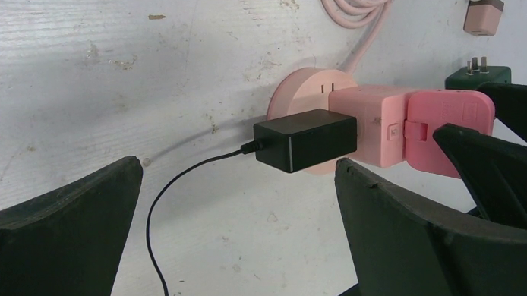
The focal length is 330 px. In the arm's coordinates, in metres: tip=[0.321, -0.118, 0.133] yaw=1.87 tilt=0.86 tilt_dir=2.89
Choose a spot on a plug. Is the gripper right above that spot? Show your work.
Plug: pixel (474, 74)
Where the gripper would land: (158, 122)
Gap right in the image: about 0.407 m
Gap up in the image: about 0.034 m
Image right, in the arm's axes = (cos(yaw), sin(yaw)) = (cos(1.87), sin(1.87)) = (-0.295, 0.956)
Image up, in the arm's axes = (-sin(yaw), cos(yaw)) = (-0.956, -0.295)
Move = gap right * image right + gap up * image up = 0.407 * (-0.295, 0.956) + 0.034 * (-0.956, -0.295) = (-0.153, 0.379) m
Target = tip + move = (0.321, -0.118) + (-0.153, 0.379) = (0.168, 0.261) m
Distance to move = sqrt((-0.153)^2 + 0.379^2) = 0.409 m
Lined up (within 0.02 m)? 0.409 >= 0.02, so no
